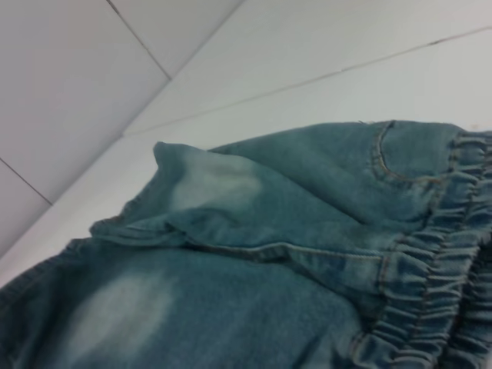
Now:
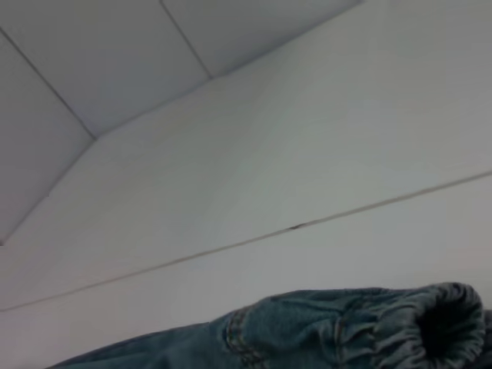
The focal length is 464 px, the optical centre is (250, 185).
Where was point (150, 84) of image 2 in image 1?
out of view
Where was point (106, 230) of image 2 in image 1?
[256, 59]
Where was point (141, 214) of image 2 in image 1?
[287, 45]
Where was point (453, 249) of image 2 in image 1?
out of view
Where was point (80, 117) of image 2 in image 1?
out of view
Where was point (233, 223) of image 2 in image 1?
[370, 43]
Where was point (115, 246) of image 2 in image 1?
[264, 70]
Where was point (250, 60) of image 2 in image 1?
out of view
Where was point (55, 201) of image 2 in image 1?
[210, 43]
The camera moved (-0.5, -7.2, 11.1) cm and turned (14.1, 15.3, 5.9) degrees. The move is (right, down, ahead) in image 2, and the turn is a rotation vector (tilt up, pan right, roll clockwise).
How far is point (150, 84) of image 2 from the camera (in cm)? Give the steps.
Same point in image 1: out of view, so can't triangulate
Depth ≈ 100.0 cm
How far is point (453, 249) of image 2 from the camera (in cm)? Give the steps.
Same point in image 1: out of view, so can't triangulate
Depth ≈ 31.0 cm
